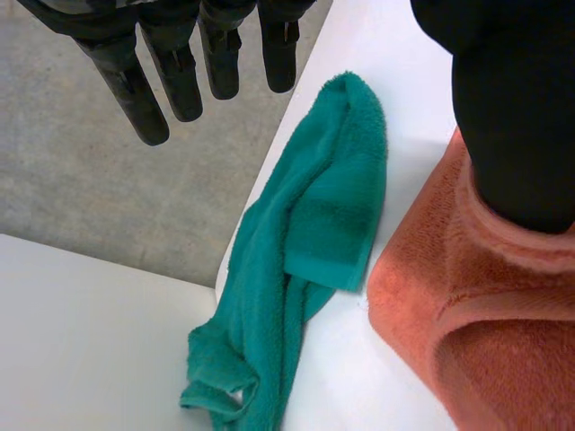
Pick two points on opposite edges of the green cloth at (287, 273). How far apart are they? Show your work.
Real span: about 31.1 cm
Endpoints: (210, 412), (380, 109)
Span in pixels = sqrt((380 - 210)^2 + (412 - 109)^2) = 347 px
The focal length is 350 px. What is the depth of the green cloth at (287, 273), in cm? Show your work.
Depth = focal length * real span / span in pixels = 350 * 31.1 / 347 = 31.4 cm
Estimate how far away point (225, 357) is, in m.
0.350
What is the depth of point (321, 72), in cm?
50.8
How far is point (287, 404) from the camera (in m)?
0.294
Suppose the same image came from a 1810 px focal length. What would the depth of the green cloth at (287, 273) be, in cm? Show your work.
Depth = focal length * real span / span in pixels = 1810 * 31.1 / 347 = 162.2 cm
